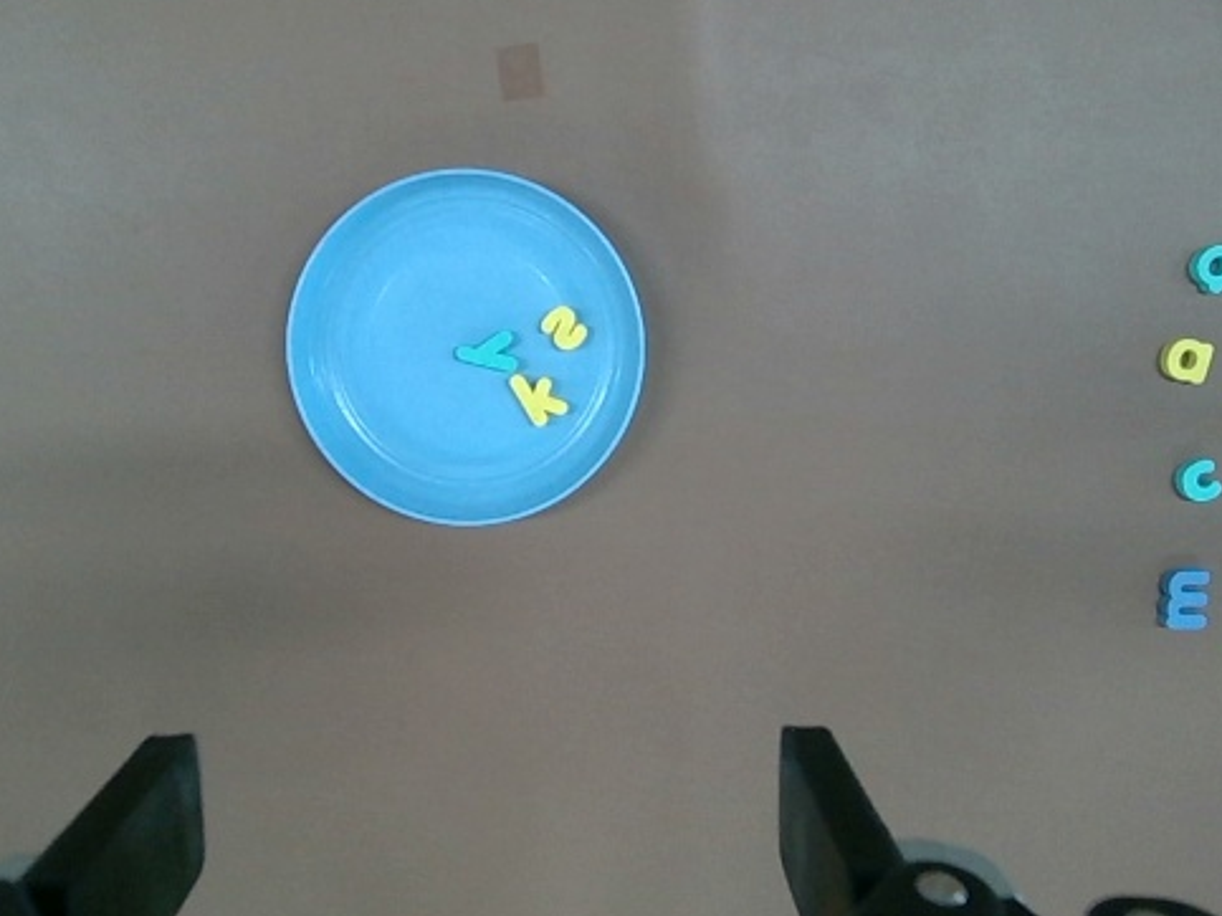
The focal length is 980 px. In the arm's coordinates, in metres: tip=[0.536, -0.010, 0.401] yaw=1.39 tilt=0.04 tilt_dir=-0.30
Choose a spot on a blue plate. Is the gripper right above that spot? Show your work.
Blue plate: pixel (451, 259)
Where the gripper would land: (543, 394)
Gap right in the picture ≈ -0.051 m
Gap up in the picture ≈ 0.078 m
Picture right, in the arm's axes = (cos(yaw), sin(yaw)) = (cos(1.39), sin(1.39)) = (0.180, 0.984)
Picture up, in the arm's axes = (-sin(yaw), cos(yaw)) = (-0.984, 0.180)
Move = gap right · picture right + gap up · picture up = -0.051 · (0.180, 0.984) + 0.078 · (-0.984, 0.180) = (-0.086, -0.036) m
New position = tip + move = (0.536, -0.010) + (-0.086, -0.036) = (0.450, -0.046) m
Distance to move = √((-0.086)² + (-0.036)²) = 0.093 m
Lined up (within 0.02 m)? 0.093 ≥ 0.02, so no
